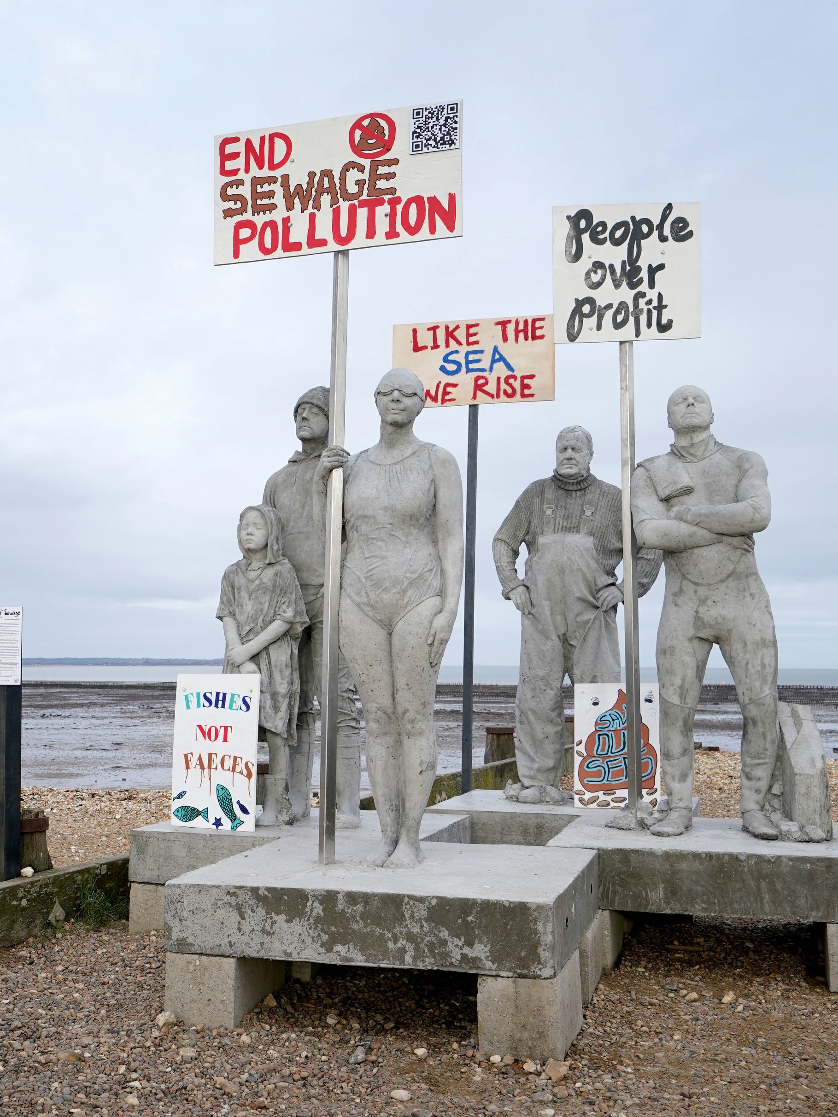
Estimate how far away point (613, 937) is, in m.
5.34
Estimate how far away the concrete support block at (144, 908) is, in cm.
596.1
